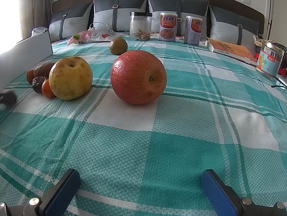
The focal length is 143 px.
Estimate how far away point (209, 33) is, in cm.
102.1
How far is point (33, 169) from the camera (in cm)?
10.7
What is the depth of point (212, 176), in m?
0.091
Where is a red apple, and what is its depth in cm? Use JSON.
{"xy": [138, 77], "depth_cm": 14.1}
